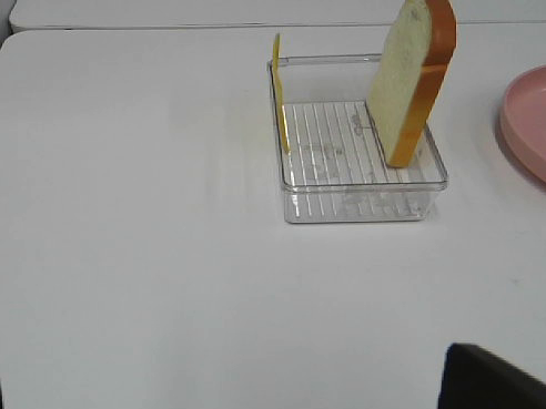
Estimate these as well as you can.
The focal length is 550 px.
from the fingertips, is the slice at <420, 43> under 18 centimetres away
no
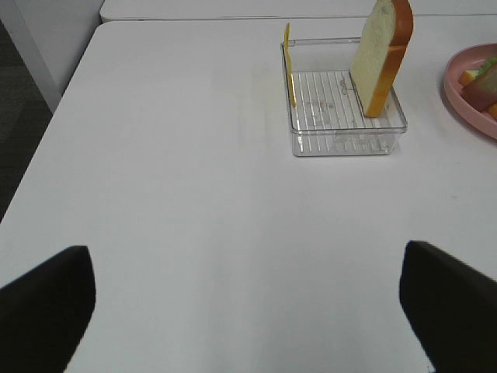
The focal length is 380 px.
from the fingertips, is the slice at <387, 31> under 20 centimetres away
no
